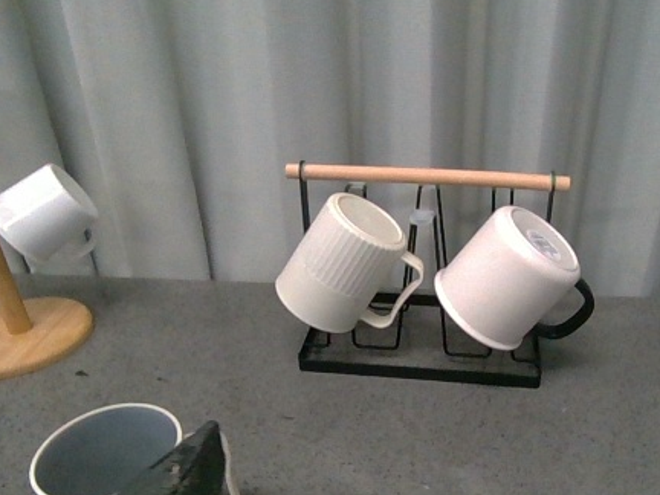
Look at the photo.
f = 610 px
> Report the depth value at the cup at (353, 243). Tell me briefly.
48.2 centimeters or so.
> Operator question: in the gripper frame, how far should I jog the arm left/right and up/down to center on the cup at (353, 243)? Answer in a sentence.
It's 4.9 centimeters left and 13.3 centimeters down in the gripper's frame.
